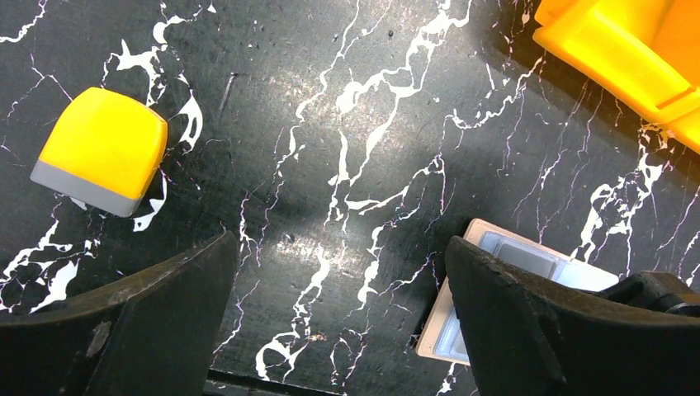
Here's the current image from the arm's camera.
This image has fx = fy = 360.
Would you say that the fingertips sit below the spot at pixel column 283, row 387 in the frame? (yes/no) no
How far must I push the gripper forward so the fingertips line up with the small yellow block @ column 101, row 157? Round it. 4 cm
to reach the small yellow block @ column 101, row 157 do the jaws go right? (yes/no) no
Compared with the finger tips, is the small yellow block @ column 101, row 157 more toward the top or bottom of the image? top
